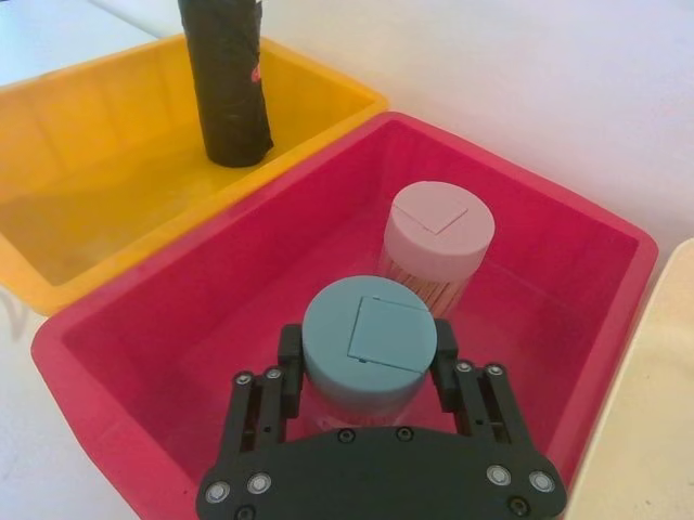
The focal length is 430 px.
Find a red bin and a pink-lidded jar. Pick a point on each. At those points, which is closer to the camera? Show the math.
Red bin: at (564, 324), depth ≈ 26.1 cm
Pink-lidded jar: at (438, 237), depth ≈ 19.1 cm
Compare the depths: 19.1 < 26.1
Closer: pink-lidded jar
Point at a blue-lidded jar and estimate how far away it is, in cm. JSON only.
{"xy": [369, 351], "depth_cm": 14.9}
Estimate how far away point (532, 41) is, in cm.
25.6
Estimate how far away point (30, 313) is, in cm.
23.9
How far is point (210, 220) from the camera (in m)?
0.20
